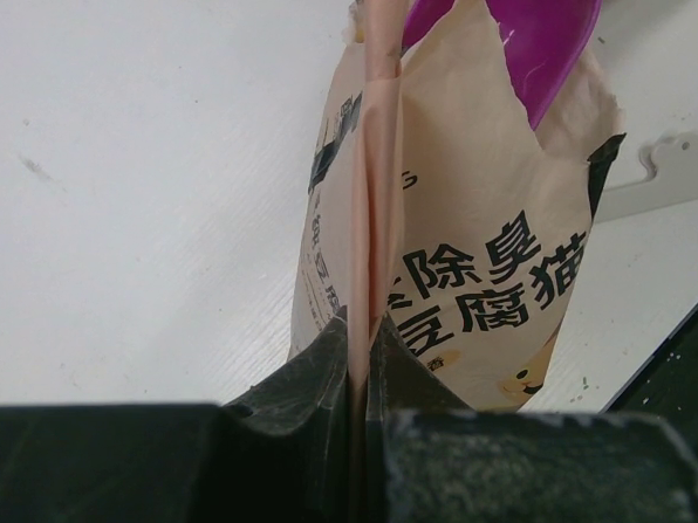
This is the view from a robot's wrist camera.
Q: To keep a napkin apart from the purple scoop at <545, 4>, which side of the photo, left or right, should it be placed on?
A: left
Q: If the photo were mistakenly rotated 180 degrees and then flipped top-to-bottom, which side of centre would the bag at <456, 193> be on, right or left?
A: left
